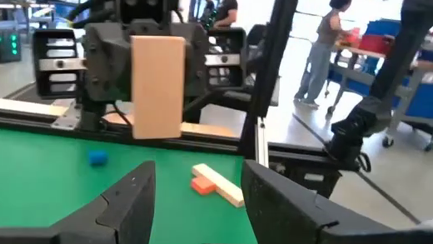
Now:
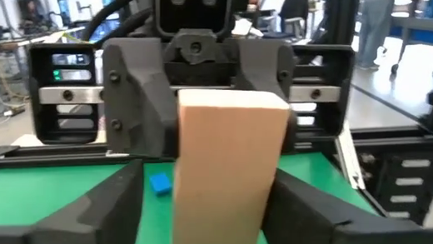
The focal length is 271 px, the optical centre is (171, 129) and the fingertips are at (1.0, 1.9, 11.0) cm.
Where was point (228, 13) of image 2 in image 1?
[165, 11]
